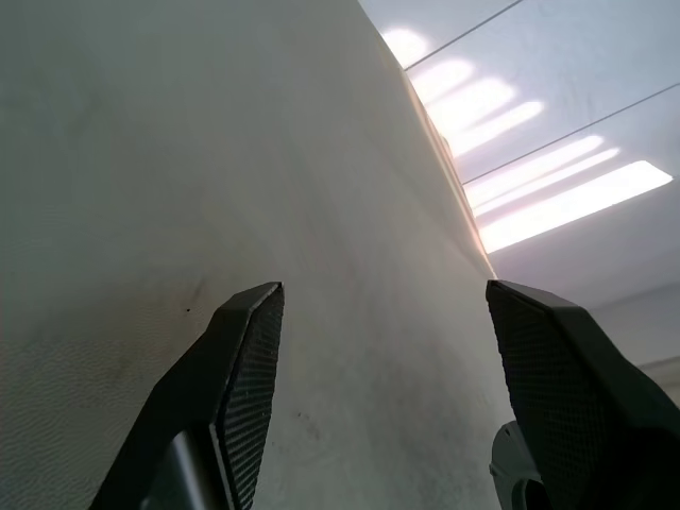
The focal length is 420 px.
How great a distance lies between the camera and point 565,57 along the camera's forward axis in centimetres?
89.1

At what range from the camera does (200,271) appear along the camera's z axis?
0.133 meters

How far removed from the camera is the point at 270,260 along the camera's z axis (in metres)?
0.172

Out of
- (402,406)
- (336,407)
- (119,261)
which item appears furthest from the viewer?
(402,406)

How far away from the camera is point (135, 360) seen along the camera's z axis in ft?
0.333

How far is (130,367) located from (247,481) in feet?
0.152

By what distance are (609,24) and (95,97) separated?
3.429 feet

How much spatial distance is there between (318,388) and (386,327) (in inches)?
3.76

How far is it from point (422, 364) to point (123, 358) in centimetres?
21.3

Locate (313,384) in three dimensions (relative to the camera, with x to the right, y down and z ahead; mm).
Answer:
(-12, 49, 163)

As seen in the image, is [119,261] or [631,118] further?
[631,118]

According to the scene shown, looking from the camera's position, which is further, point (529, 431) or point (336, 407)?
point (336, 407)

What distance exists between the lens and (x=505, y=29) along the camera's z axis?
86.2cm

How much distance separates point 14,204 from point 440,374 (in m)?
0.270

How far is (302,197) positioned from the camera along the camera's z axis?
0.737ft

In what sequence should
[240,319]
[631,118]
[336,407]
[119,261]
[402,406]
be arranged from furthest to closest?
1. [631,118]
2. [402,406]
3. [336,407]
4. [119,261]
5. [240,319]

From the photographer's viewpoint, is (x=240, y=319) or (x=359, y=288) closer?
(x=240, y=319)

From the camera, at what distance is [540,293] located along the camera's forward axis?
8.8cm

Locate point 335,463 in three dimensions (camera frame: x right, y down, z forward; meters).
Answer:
(-0.004, 0.076, 0.153)

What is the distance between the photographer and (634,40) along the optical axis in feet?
2.861

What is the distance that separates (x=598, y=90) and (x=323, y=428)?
3.478ft

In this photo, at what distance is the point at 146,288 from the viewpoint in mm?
112

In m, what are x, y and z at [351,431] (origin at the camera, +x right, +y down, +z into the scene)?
(0.002, 0.072, 0.172)
